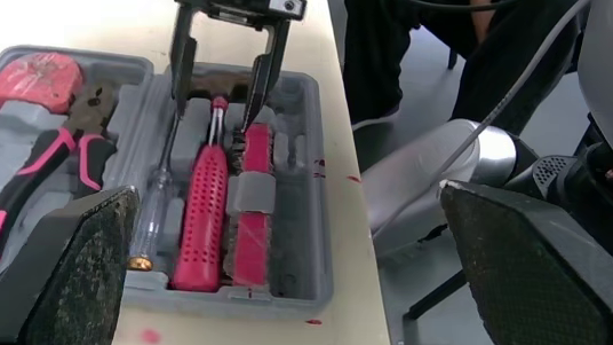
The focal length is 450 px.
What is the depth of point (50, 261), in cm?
6.5
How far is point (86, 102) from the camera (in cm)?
31.6
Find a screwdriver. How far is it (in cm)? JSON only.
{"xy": [144, 248], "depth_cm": 24.3}
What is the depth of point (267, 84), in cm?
28.3
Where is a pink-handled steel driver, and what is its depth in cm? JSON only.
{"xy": [197, 267], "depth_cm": 22.8}
